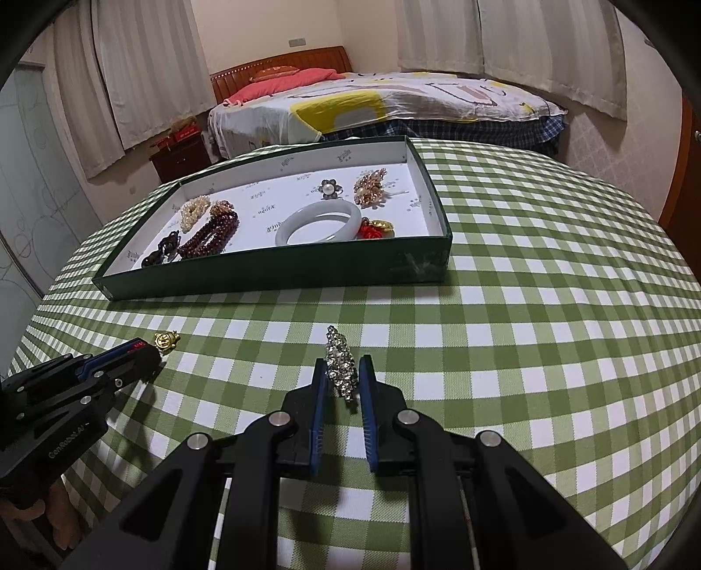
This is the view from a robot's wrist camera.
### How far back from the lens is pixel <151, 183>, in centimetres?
The camera is 185.5 cm from pixel <151, 183>.

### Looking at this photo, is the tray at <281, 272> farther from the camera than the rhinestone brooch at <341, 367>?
yes

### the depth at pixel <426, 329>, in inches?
It's 5.5 in away.

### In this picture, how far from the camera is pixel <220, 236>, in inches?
That's 8.8 in.

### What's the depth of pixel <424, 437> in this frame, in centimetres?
6.6 cm, roughly.

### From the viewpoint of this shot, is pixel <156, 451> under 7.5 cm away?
no

